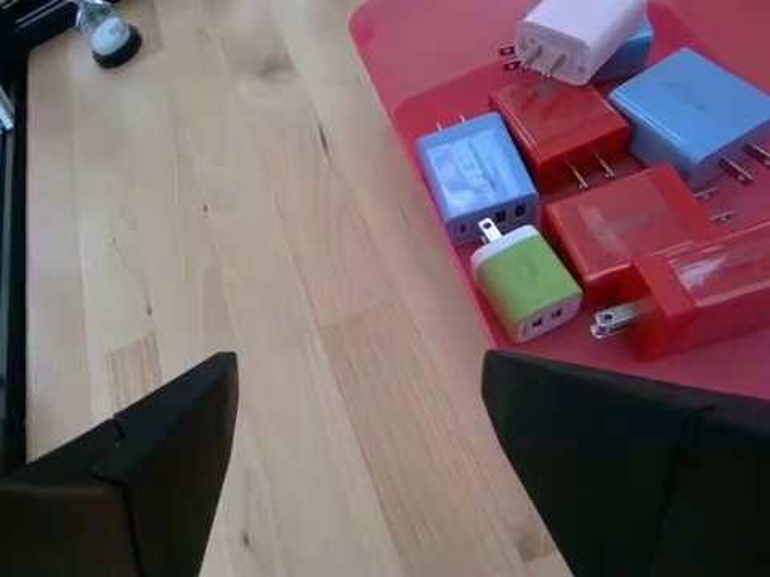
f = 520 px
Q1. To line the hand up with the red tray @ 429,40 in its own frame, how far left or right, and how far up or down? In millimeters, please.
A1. 53 mm to the right, 84 mm up.

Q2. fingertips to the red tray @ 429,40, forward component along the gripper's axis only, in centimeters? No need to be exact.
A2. Approximately 24 cm.

